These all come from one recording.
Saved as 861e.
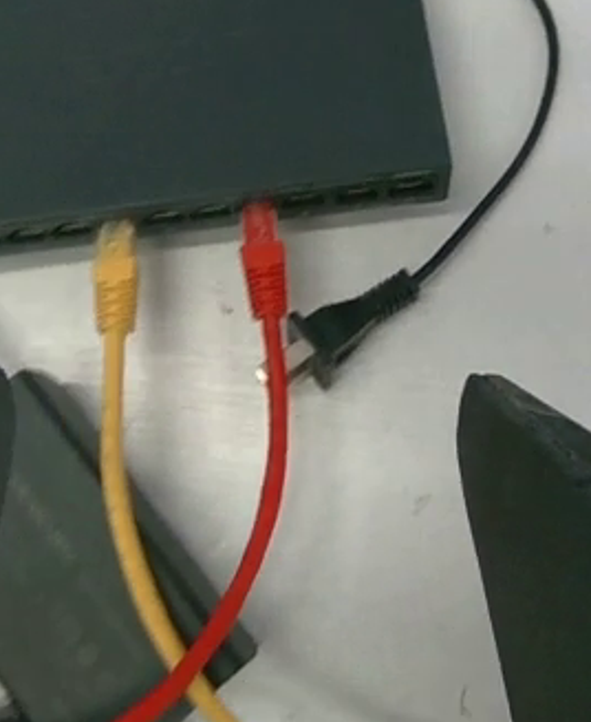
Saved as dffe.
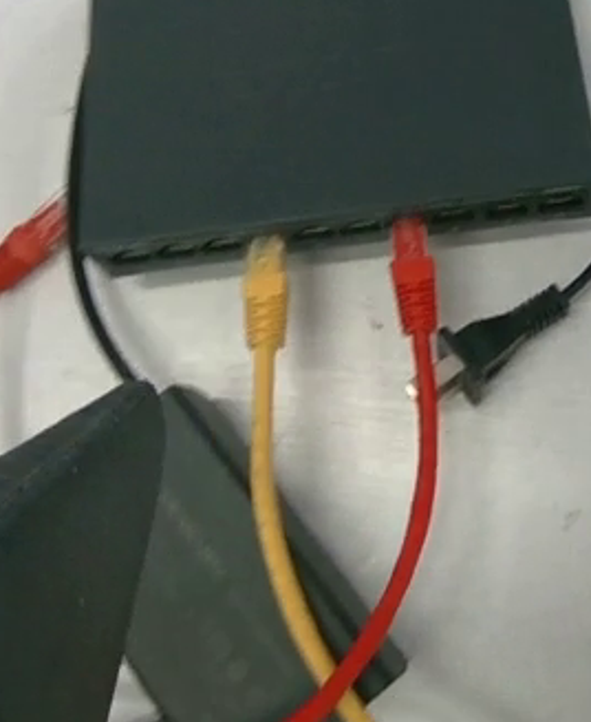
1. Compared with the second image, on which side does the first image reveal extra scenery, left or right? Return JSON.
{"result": "right"}
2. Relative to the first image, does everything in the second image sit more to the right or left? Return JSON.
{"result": "right"}
